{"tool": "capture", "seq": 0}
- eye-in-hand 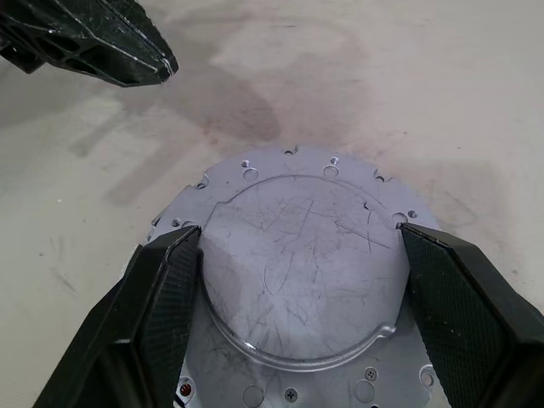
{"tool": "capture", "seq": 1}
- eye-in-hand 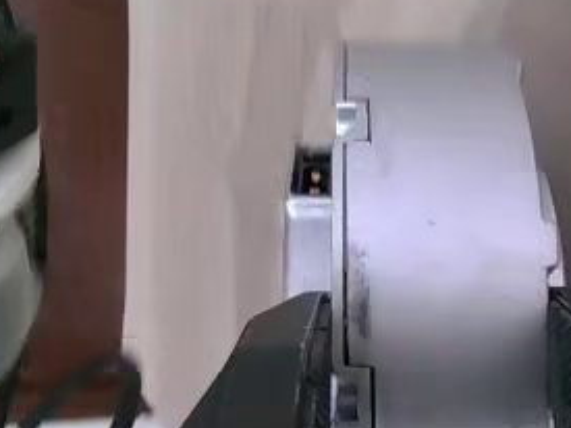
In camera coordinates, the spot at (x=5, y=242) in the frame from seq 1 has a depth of 8.8 inches.
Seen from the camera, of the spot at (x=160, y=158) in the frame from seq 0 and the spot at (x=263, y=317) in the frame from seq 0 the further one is the spot at (x=160, y=158) in the frame from seq 0.
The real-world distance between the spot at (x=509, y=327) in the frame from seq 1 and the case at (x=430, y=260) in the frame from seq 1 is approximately 0.5 inches.
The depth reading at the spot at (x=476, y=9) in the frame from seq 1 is 7.0 inches.
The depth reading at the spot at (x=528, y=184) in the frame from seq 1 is 3.8 inches.
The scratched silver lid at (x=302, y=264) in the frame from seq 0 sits 3.7 inches from the camera.
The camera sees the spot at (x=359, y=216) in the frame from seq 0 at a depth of 4.1 inches.
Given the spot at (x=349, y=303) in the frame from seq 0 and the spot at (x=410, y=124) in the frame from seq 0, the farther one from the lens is the spot at (x=410, y=124) in the frame from seq 0.
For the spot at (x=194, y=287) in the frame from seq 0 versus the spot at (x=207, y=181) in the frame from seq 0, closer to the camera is the spot at (x=194, y=287) in the frame from seq 0.
